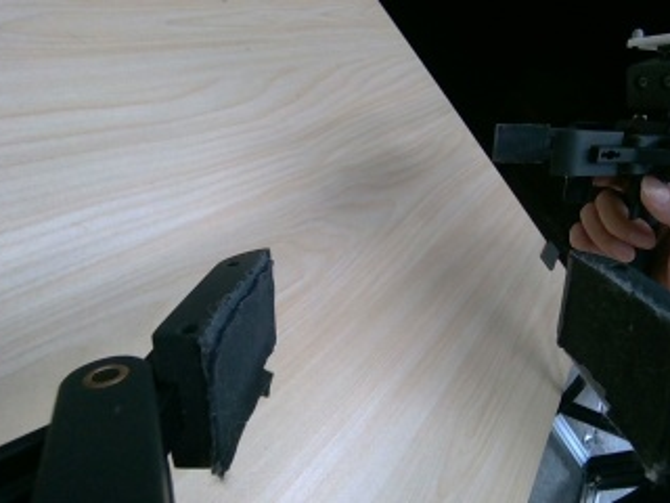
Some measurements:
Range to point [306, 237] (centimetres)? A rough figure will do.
I'd estimate 31 centimetres.
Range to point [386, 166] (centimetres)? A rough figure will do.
I'd estimate 40 centimetres.
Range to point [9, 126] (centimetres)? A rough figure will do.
I'd estimate 23 centimetres.
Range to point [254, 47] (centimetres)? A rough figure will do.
I'd estimate 36 centimetres.
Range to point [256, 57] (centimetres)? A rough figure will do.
I'd estimate 35 centimetres.
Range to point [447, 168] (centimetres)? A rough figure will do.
I'd estimate 46 centimetres.
